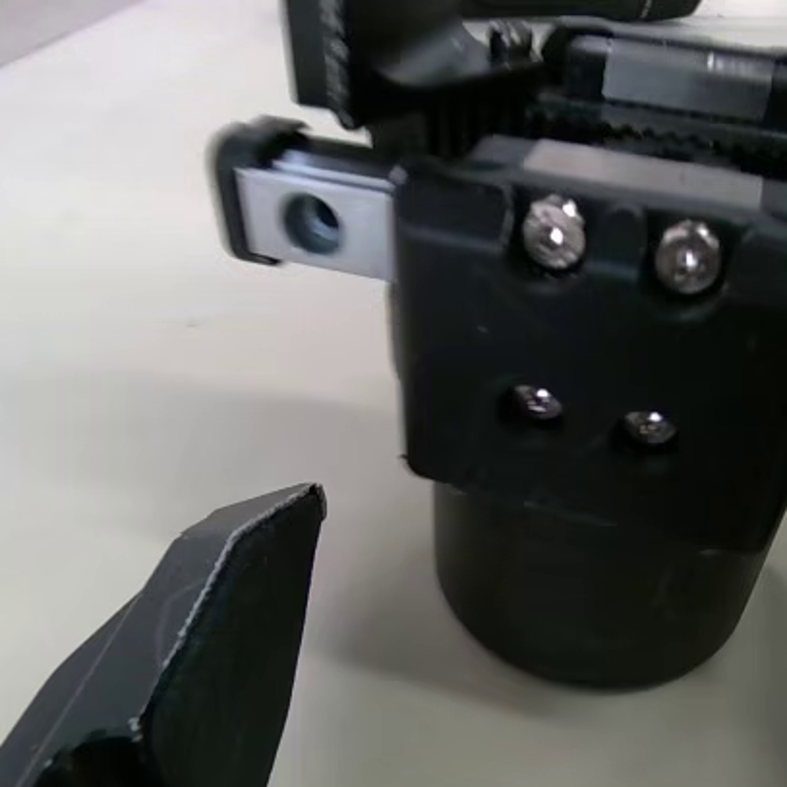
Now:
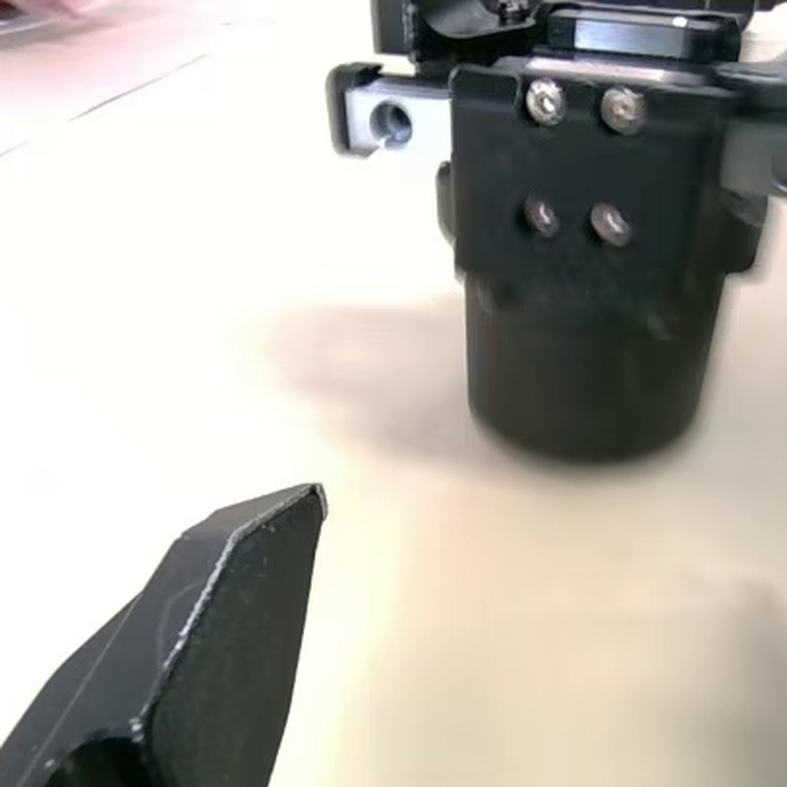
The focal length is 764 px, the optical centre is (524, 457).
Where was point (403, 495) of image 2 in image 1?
hidden
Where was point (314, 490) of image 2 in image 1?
on the gripper
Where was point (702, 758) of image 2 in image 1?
out of view
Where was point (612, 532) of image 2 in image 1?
[573, 774]
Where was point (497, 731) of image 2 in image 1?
out of view
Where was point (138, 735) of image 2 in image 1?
on the gripper
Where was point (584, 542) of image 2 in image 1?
out of view
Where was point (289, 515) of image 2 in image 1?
on the gripper
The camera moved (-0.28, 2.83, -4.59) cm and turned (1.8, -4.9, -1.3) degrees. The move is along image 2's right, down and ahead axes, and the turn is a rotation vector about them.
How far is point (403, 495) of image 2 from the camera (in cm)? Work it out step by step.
Match in image 1: hidden, so can't triangulate
Depth ≈ 14.2 cm
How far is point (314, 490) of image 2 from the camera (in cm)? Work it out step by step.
Match in image 1: it moves with the camera, so can't triangulate
Depth ≈ 9.6 cm
